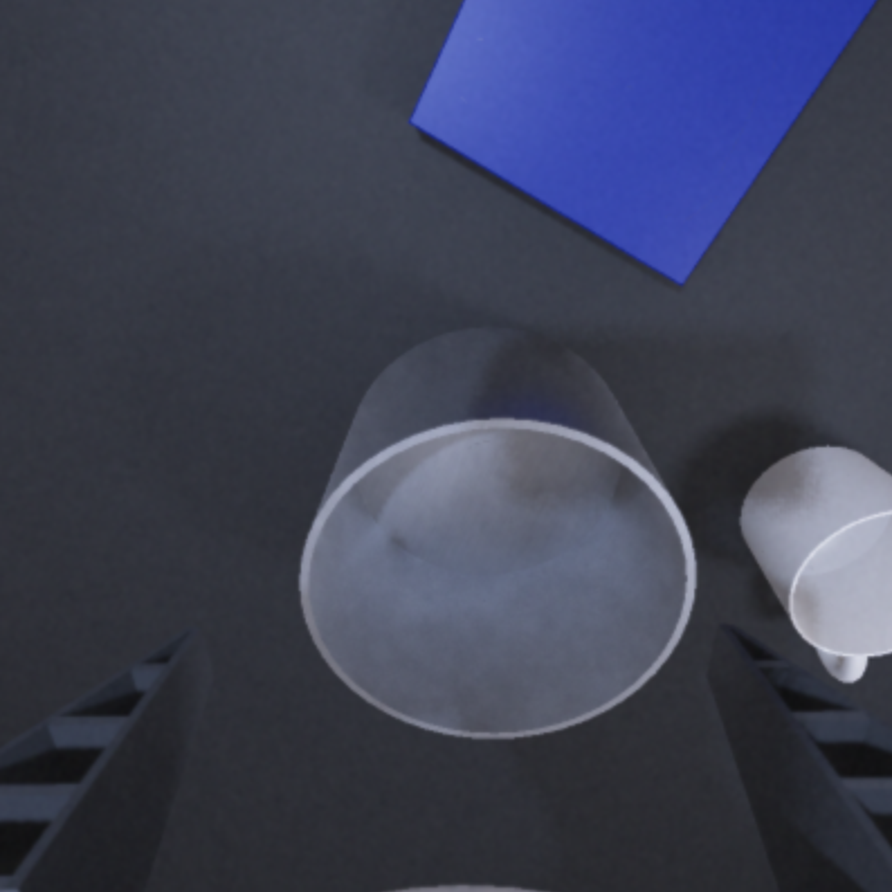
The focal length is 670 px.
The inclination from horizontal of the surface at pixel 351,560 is 90°.
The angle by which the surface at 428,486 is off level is 0°.
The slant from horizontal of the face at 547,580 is 89°.
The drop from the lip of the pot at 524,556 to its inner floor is 10.6cm.
